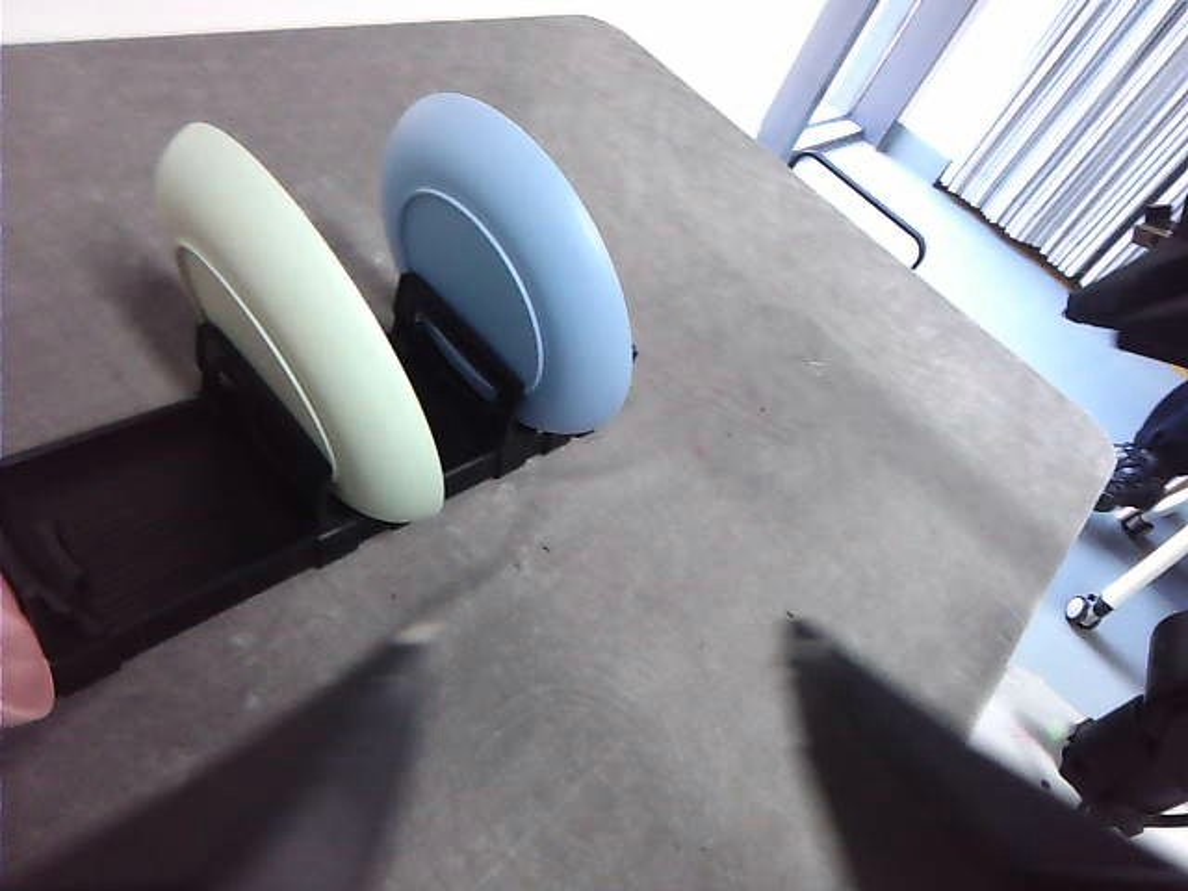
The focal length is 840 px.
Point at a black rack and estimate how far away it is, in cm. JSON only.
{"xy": [151, 520], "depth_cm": 41.5}
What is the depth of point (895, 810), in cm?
8.3
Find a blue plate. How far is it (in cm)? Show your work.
Position in the image: (485, 218)
Edges: (400, 120), (623, 400)
Apparent size = √((623 − 400)² + (400 − 120)²) = 358 px
Actual size ≈ 17.8 cm
Distance from the camera = focal length × actual size / apparent size = 840 × 17.8 / 358 = 41.8 cm
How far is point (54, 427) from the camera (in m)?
0.43
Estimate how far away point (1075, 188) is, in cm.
322.7
